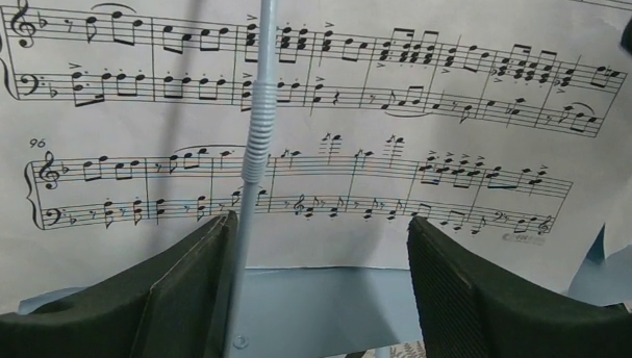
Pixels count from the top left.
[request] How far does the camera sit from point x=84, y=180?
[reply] That's 0.127 m.
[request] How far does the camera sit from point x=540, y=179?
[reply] That's 0.165 m.
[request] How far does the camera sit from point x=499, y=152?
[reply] That's 0.156 m.
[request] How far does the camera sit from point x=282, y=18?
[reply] That's 0.118 m.
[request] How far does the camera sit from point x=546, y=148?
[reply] That's 0.159 m.
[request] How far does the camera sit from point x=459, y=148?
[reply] That's 0.154 m.
